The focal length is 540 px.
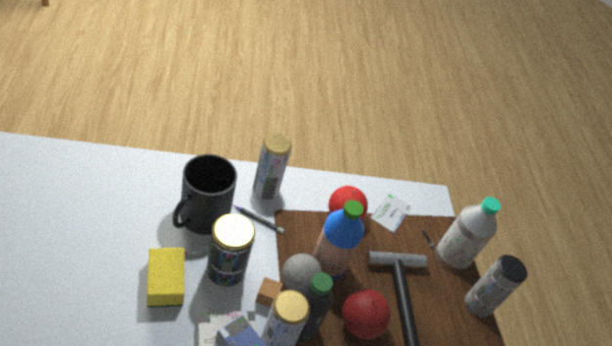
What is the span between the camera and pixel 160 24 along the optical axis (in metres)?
2.370

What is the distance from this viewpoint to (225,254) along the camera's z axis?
820 mm

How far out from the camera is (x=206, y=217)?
0.915 m

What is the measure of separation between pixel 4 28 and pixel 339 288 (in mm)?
1891

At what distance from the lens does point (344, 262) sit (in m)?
0.911

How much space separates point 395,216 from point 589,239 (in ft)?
4.466

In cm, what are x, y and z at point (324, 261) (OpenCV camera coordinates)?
(3.1, 15.1, 91.2)

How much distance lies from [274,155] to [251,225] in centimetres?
15.3

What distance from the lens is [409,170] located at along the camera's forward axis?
2.101m

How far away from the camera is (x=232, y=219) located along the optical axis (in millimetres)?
839

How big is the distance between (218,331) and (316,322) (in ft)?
0.701

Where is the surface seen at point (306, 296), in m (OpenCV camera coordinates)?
(0.001, 0.180, 0.785)

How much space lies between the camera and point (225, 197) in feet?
2.926

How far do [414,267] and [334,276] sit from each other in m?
0.159

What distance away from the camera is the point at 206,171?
956mm

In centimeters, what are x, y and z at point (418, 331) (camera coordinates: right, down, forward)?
(19.2, 27.1, 91.8)

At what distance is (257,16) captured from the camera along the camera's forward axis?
2572 mm
